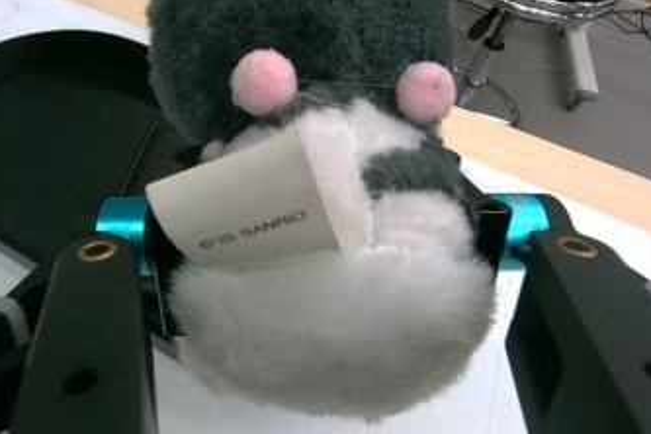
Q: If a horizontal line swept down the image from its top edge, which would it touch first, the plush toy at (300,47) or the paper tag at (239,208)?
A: the plush toy
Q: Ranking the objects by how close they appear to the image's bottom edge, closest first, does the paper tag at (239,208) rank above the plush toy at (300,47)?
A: yes
